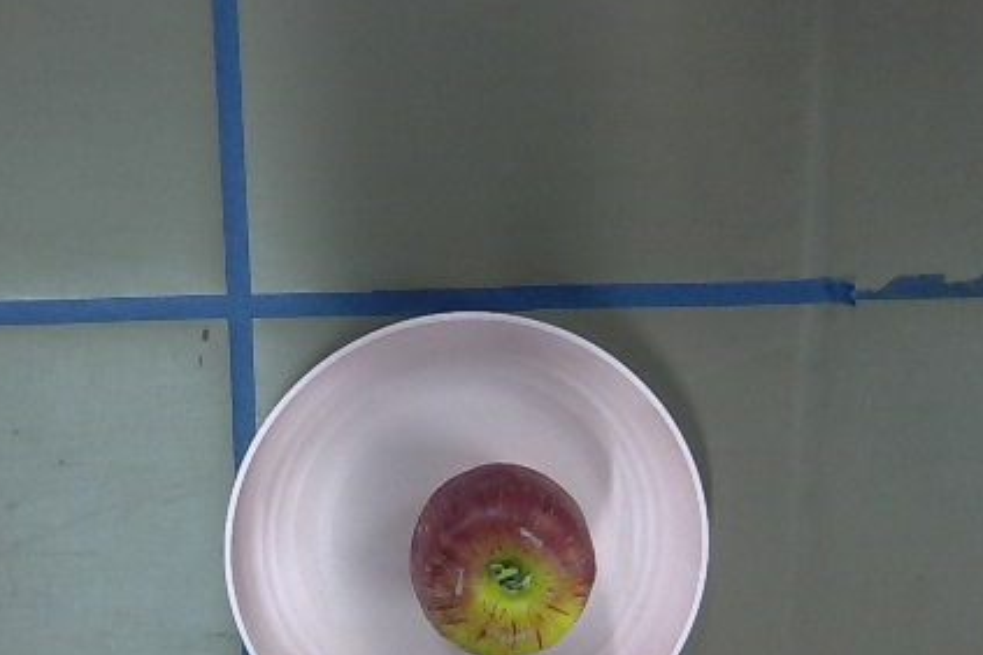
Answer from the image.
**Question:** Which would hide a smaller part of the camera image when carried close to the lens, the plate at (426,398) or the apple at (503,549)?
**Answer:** The apple.

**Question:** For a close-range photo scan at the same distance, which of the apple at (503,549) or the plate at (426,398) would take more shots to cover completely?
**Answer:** The plate.

